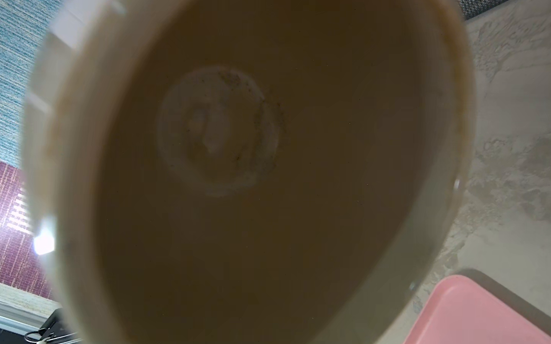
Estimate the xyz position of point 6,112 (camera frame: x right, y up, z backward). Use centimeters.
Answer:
(-60.5, 12.4, -61.0)

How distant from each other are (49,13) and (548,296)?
3.031ft

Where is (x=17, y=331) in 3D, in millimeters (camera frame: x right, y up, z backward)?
(-625, -363, -649)

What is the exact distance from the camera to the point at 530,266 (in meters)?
0.232

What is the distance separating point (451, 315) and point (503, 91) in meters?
0.285

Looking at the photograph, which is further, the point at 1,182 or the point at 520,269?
the point at 1,182

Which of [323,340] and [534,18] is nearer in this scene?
[323,340]

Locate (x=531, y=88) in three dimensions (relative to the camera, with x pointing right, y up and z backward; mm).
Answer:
(314, 96, -303)

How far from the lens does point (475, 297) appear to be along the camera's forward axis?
263 millimetres

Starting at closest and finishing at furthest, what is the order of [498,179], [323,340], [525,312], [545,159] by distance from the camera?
[323,340] → [525,312] → [545,159] → [498,179]

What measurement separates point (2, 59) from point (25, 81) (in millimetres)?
56

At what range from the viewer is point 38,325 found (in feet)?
2.176

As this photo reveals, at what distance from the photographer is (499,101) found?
13.29 inches

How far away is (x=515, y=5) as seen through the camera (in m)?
0.382

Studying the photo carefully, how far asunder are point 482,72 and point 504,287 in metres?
0.306

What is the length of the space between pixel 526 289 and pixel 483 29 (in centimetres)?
40.5

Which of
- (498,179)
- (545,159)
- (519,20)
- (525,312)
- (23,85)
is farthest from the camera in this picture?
(23,85)

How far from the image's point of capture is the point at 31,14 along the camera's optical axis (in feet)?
1.925

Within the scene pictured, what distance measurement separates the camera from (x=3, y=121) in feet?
2.009

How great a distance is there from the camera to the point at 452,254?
311mm

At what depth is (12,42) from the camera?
59.1cm

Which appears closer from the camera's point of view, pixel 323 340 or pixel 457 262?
pixel 323 340

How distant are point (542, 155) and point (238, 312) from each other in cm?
35.1
